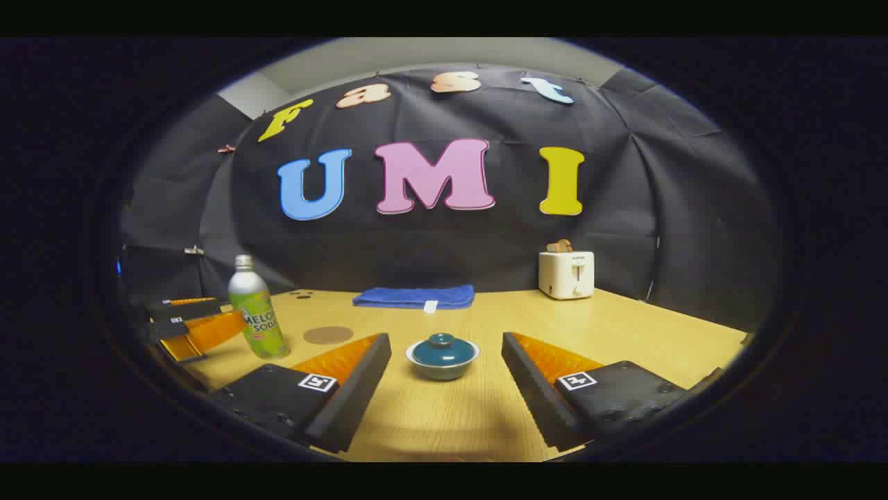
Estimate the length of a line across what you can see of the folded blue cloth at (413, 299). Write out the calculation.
Actual size ≈ 35.4 cm
Endpoints: (352, 302), (474, 297)
Size in the image = √((474 − 352)² + (302 − 297)²) = 122 px
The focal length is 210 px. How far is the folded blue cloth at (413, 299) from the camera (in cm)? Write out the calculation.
Distance = focal length × actual size ÷ size in the image = 210 × 35.4 ÷ 122 = 60.9 cm
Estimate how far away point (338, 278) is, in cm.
69.9
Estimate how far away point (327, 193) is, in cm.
58.4
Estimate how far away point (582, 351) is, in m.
0.230
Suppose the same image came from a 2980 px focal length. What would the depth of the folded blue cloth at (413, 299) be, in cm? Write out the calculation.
Distance = focal length × actual size ÷ size in the image = 2980 × 35.4 ÷ 122 = 864.7 cm
